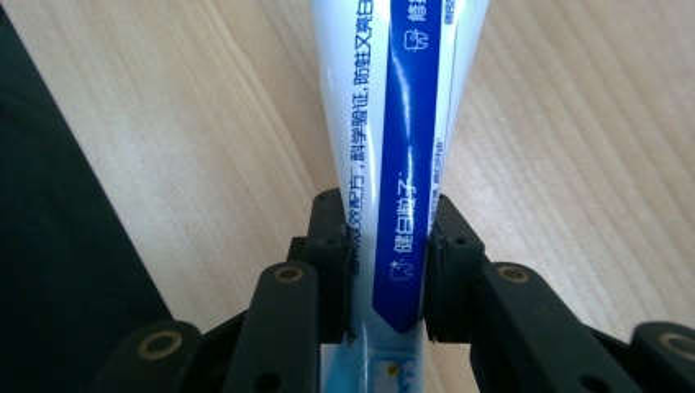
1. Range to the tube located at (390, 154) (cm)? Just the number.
7.8
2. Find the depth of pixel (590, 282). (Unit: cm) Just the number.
15.7
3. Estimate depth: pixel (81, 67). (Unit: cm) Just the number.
16.7
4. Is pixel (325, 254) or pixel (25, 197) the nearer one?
pixel (325, 254)
